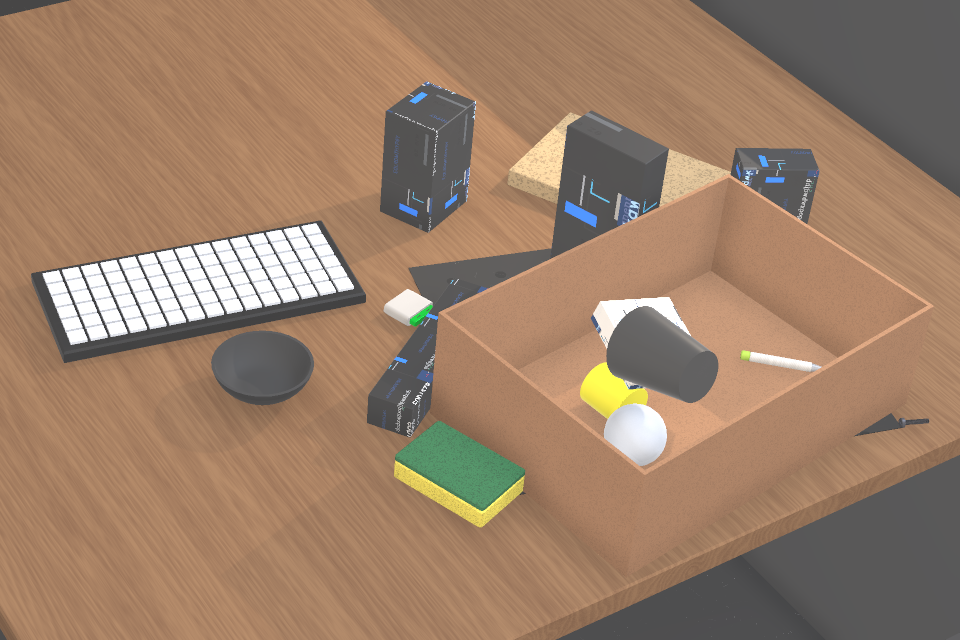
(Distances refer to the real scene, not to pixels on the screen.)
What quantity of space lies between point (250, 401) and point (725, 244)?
0.524 metres

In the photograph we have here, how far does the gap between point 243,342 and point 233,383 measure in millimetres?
43

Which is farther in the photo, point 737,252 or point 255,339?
point 737,252

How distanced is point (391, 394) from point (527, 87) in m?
0.619

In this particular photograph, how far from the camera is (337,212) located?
2.014 m

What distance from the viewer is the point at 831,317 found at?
187.0cm

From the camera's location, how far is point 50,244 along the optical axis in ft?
6.339

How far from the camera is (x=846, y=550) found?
8.196 feet

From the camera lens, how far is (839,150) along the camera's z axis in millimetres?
2186

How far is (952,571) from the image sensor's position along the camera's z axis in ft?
7.647

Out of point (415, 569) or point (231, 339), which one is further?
point (231, 339)

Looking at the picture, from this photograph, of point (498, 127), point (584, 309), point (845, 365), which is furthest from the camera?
point (498, 127)

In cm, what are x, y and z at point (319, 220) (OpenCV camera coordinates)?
(-16.6, -10.3, 197.7)

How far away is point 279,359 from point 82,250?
0.267m

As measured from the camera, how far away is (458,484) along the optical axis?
1.667 meters

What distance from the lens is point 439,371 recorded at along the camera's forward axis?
1738mm

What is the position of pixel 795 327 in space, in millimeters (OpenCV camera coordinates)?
(315, 7, 1915)
